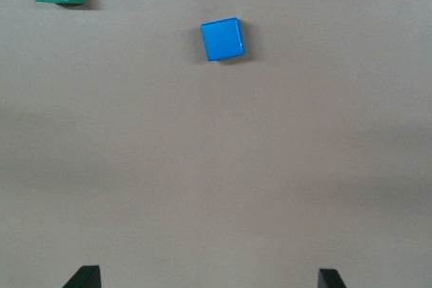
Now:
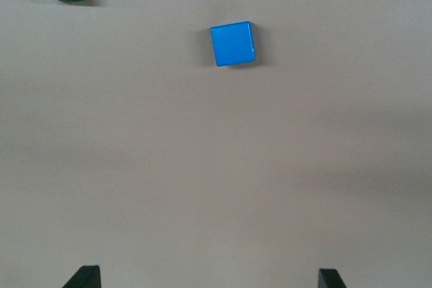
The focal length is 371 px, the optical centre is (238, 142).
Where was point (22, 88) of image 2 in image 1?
[25, 89]
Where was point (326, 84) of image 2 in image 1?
[314, 76]
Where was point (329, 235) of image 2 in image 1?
[324, 225]
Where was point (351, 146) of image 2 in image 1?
[341, 136]
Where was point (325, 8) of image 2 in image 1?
[309, 3]
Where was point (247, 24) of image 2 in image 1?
[235, 20]
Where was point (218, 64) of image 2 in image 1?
[209, 59]
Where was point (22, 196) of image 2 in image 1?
[26, 195]
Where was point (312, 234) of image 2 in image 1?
[307, 225]
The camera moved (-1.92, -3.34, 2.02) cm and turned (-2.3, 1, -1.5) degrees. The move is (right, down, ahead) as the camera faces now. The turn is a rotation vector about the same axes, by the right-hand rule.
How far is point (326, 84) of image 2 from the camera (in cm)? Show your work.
In image 1: (314, 76)
Lens distortion: small
With the camera's turn undone = (314, 76) rotated by (2.3, -1, 1.5) degrees = (310, 63)
Shift in y = 63 - 84 = -21 px
Pixels from centre = 63 - 142 = -79 px
Depth = (focal length * move down - pixels from centre * move ahead) / shift = (371 * (-3.34) - (-79) * 2.02) / (-21) = (-1239.14 - (-159.58)) / (-21) = -1079.56 / (-21) = 51.4 cm
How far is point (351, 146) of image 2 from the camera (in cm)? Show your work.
In image 1: (341, 136)
Lens distortion: small
With the camera's turn undone = (341, 136) rotated by (2.3, -1, 1.5) degrees = (335, 124)
Shift in y = 124 - 146 = -22 px
Pixels from centre = 124 - 142 = -18 px
Depth = (focal length * move down - pixels from centre * move ahead) / shift = (371 * (-3.34) - (-18) * 2.02) / (-22) = (-1239.14 - (-36.36)) / (-22) = -1202.78 / (-22) = 54.7 cm
